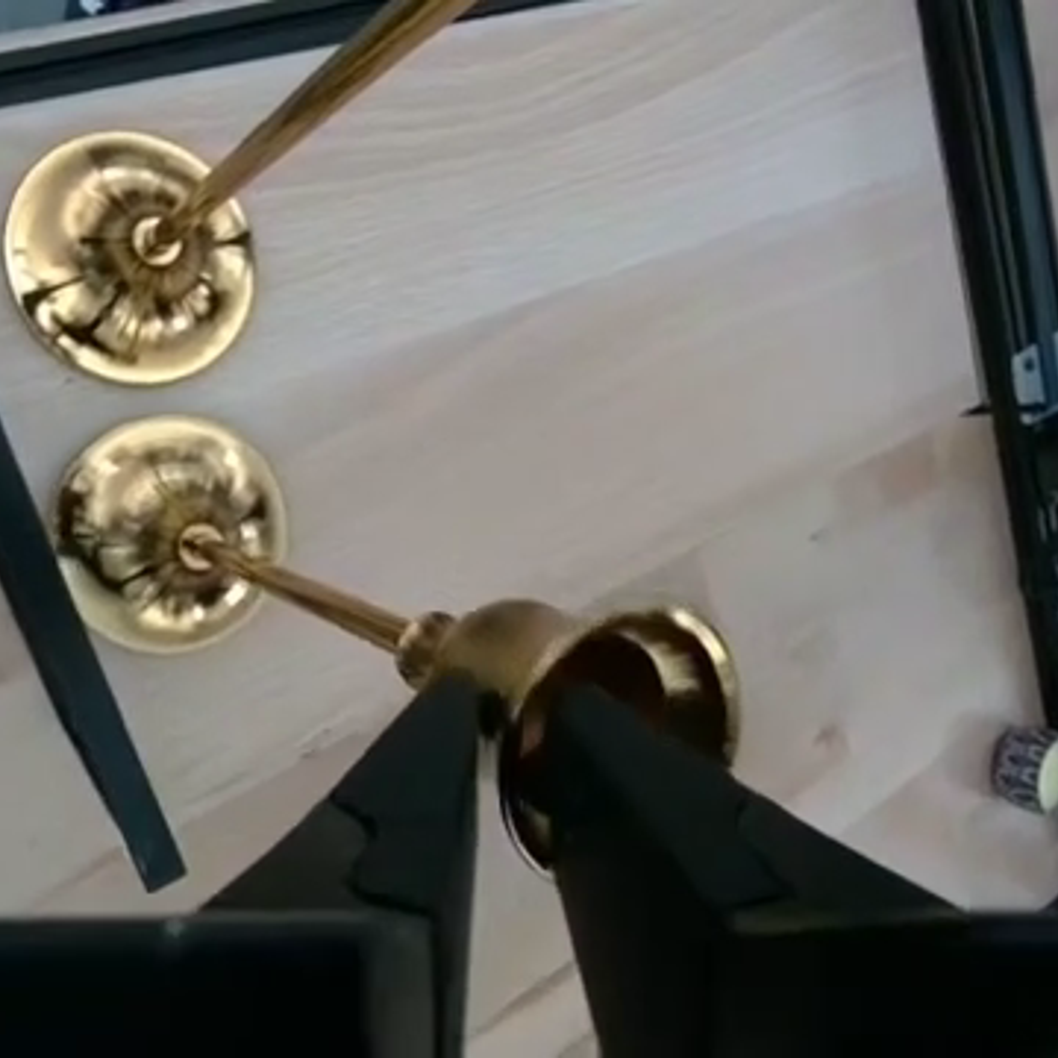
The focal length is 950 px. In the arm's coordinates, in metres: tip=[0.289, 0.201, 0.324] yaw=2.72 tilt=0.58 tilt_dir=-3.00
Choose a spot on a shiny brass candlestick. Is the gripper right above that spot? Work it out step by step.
Shiny brass candlestick: pixel (166, 512)
Going straight down, the gripper lands at: (152, 585)
Gap right in the picture ≈ 0.003 m
Gap up in the picture ≈ 0.020 m
Picture right, in the arm's axes = (cos(yaw), sin(yaw)) = (cos(2.72), sin(2.72)) = (-0.912, 0.409)
Picture up, in the arm's axes = (-sin(yaw), cos(yaw)) = (-0.409, -0.912)
Move = gap right × picture right + gap up × picture up = 0.003 × (-0.912, 0.409) + 0.020 × (-0.409, -0.912) = (-0.011, -0.017) m
Goal = tip + move = (0.289, 0.201) + (-0.011, -0.017) = (0.278, 0.184) m
Distance to move = √((-0.011)² + (-0.017)²) = 0.02025 m
Lined up (within 0.02 m)? 0.02025 ≥ 0.02, so no
